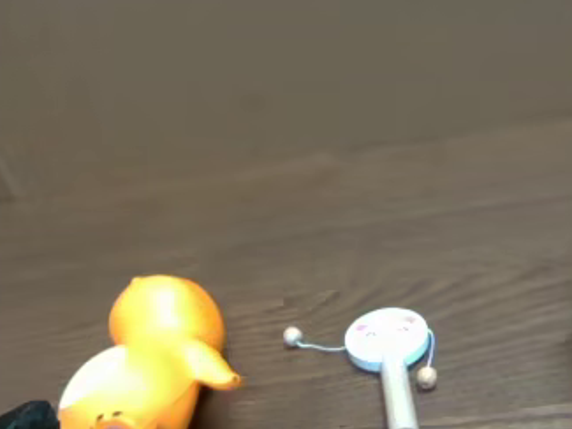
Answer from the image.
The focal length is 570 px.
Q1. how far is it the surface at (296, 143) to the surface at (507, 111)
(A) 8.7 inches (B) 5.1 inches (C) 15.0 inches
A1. A

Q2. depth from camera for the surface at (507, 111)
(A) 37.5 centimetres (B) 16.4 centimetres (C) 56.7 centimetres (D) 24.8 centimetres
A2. C

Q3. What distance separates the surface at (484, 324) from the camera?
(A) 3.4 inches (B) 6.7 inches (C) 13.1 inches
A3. C

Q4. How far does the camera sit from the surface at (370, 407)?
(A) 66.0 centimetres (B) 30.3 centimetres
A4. B

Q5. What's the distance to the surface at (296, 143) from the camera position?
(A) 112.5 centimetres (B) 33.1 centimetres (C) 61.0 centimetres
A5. C

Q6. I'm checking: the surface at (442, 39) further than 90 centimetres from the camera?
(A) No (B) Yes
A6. A

